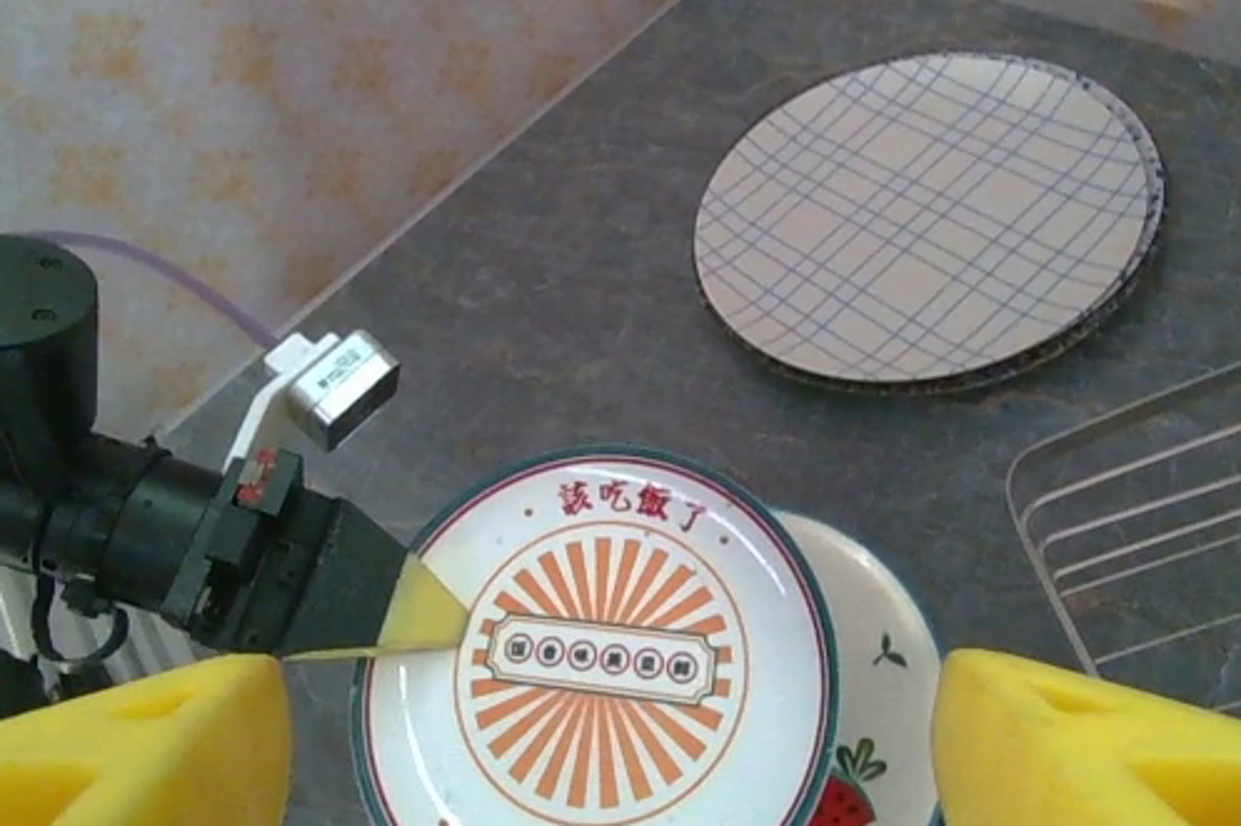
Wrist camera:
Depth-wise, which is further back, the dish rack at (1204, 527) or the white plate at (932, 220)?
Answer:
The white plate
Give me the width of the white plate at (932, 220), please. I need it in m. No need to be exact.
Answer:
Around 0.26 meters
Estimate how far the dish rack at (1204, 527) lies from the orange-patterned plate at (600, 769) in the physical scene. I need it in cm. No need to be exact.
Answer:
Around 30 centimeters
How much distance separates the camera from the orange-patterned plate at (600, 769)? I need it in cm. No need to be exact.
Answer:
Around 35 centimeters
